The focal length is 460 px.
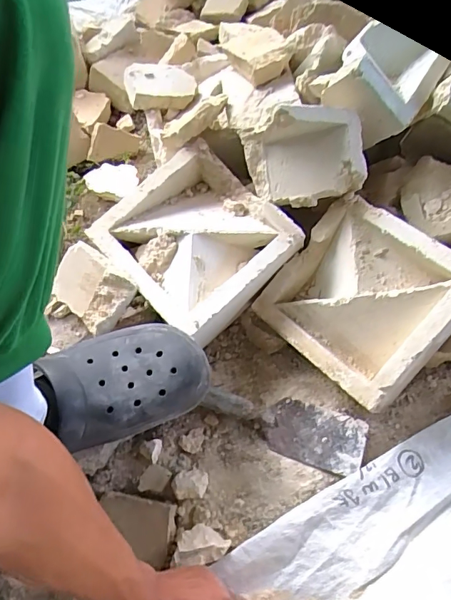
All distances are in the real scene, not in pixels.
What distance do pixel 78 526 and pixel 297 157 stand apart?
45.8 centimetres

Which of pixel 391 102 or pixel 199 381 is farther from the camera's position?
pixel 391 102

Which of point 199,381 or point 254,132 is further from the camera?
point 254,132

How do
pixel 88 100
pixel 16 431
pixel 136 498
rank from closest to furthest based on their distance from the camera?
pixel 16 431
pixel 136 498
pixel 88 100

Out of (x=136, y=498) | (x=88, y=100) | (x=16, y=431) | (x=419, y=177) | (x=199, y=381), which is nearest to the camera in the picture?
(x=16, y=431)

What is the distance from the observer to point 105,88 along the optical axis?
2.648ft

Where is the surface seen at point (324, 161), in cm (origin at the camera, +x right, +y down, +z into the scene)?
(12.0, -16.9, 56.2)

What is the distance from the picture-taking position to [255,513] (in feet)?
1.747

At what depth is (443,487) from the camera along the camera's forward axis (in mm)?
540

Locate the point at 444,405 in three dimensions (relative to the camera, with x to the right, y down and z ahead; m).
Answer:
(0.284, 0.137, 0.598)

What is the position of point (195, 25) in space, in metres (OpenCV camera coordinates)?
(-0.058, -0.542, 0.910)

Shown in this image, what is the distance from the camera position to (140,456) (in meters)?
0.562

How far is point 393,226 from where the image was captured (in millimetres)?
557

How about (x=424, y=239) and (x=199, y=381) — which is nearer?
(x=199, y=381)

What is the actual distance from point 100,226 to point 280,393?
317 millimetres

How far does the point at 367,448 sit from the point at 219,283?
27.4 centimetres

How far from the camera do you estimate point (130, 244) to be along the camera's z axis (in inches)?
23.84

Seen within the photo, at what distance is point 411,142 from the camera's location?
66.7 centimetres

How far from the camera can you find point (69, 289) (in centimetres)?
56.3

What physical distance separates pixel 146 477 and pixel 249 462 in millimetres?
123

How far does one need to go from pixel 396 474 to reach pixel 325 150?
1.294 ft

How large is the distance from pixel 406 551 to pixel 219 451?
234 mm

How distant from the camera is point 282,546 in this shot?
1.687 feet
